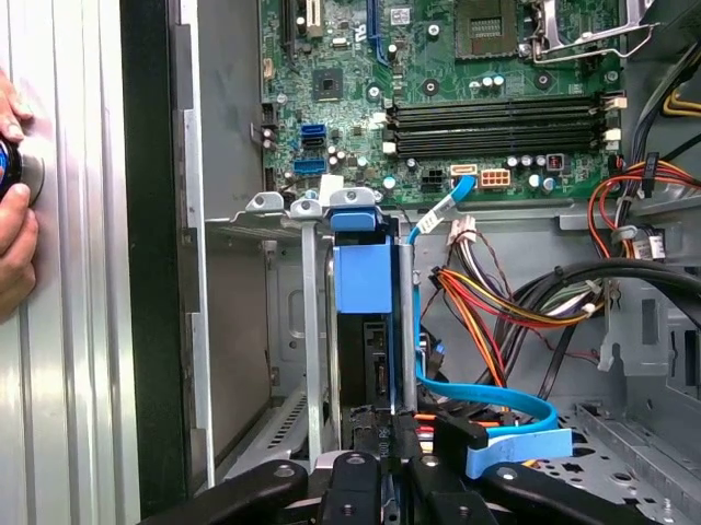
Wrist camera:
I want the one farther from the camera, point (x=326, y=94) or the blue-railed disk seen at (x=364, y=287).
point (x=326, y=94)
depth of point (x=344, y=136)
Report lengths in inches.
12.1
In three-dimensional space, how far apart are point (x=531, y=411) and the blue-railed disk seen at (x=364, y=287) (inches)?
3.5
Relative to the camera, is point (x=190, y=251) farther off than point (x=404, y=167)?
no
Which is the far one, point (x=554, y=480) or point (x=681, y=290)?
point (x=681, y=290)
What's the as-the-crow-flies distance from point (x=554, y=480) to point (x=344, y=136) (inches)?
10.0
